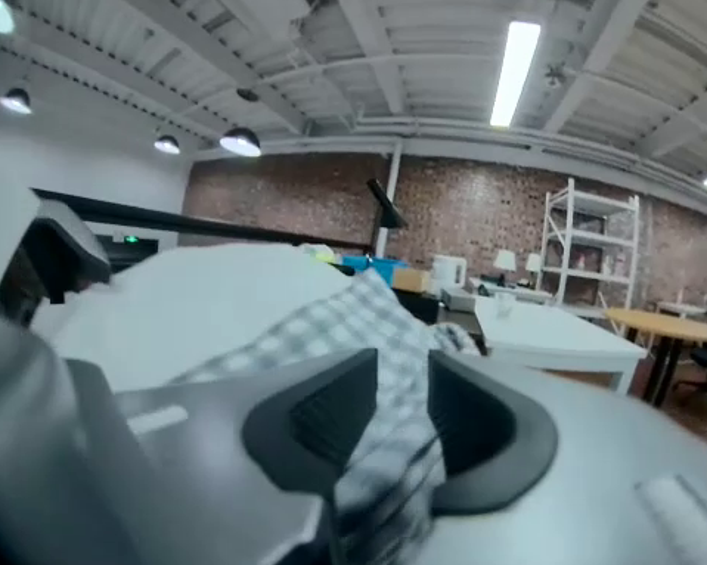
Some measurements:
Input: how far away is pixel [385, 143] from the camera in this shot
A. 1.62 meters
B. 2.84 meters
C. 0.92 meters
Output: B
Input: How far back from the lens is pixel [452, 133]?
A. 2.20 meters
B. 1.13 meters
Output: A
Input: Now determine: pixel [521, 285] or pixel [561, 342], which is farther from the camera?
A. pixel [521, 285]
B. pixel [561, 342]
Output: A
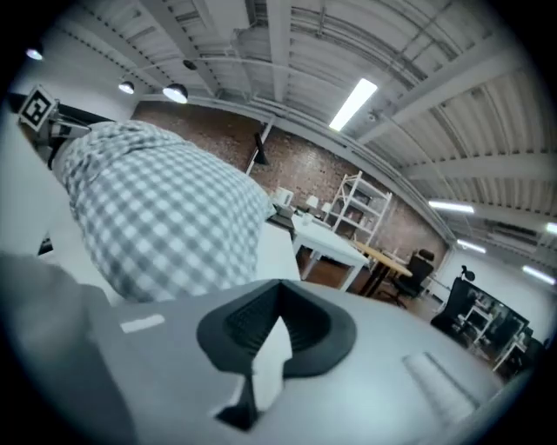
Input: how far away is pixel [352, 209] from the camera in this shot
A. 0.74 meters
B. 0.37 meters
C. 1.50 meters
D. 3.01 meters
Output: D
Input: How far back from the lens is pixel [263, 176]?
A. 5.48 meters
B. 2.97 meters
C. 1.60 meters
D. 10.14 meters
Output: B
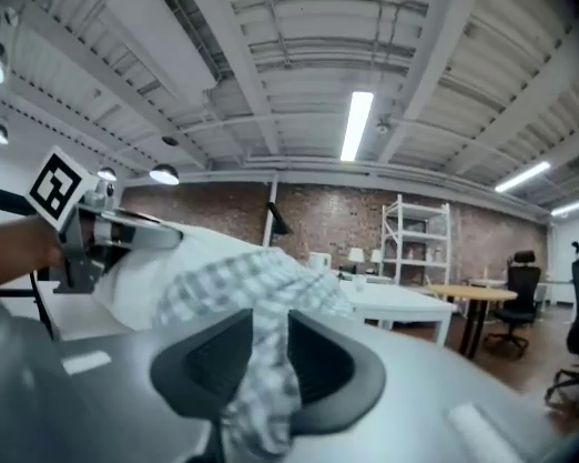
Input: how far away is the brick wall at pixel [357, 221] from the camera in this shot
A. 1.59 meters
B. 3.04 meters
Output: B
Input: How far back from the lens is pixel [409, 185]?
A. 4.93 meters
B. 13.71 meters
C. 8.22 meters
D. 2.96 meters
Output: D
